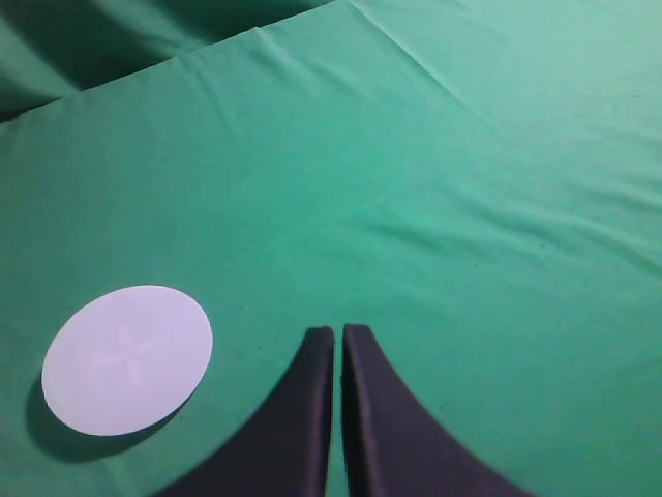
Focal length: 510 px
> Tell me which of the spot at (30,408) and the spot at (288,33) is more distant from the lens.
the spot at (288,33)
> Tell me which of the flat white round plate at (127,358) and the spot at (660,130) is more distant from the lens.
the spot at (660,130)
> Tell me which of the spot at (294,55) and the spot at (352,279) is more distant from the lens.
the spot at (294,55)
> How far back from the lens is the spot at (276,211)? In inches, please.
18.0 inches
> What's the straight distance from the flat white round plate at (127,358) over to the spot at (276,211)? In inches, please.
6.7 inches
